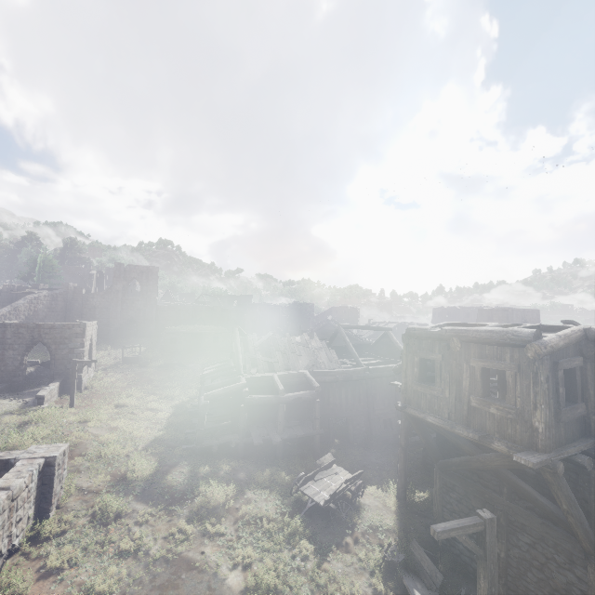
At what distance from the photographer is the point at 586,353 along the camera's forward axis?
845 cm

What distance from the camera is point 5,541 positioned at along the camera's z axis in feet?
29.3

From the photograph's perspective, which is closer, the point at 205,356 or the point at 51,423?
the point at 51,423

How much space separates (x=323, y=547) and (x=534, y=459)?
8.56 metres

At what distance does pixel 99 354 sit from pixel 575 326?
41.5 m

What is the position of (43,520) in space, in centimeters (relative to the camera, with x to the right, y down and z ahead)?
(-895, 784, 1048)

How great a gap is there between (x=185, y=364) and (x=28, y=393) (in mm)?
14974

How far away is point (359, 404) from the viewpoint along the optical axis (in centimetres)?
2170

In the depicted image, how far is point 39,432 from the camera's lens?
1562 cm

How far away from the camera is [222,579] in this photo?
31.3 feet

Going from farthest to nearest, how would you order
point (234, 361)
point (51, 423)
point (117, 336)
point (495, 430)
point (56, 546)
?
point (117, 336) > point (234, 361) > point (51, 423) > point (56, 546) > point (495, 430)

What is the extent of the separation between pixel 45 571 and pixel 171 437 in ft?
29.2

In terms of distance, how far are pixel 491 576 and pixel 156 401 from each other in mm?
24671

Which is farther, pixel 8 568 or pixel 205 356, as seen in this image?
pixel 205 356

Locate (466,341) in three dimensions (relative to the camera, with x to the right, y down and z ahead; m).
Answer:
(5.34, 1.40, 9.41)

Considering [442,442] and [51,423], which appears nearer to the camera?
[442,442]

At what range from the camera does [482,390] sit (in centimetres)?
883

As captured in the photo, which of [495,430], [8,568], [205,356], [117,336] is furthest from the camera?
[117,336]

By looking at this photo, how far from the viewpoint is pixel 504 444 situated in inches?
317

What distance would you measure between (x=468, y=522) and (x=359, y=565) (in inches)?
258

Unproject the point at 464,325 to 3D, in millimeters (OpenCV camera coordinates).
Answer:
(6639, 1128, 11836)

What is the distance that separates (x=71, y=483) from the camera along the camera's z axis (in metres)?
13.0

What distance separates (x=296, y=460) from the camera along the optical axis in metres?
17.2
